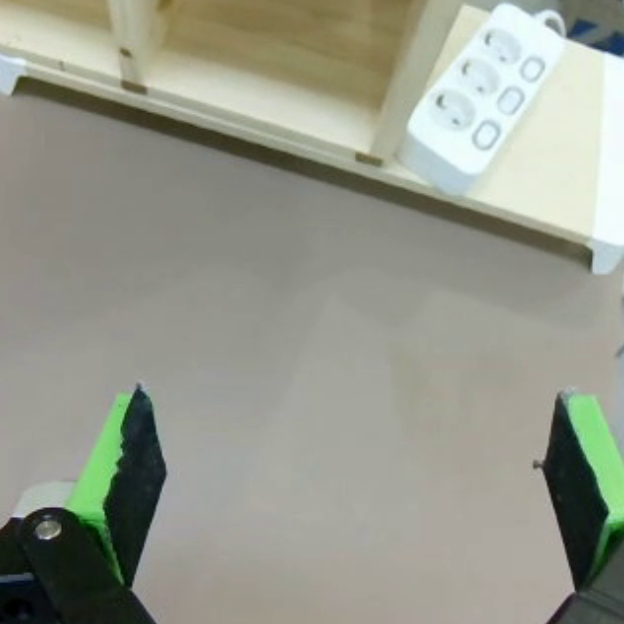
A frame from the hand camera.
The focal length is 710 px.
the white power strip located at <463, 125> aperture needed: 7.0cm
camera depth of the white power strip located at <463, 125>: 53.8cm
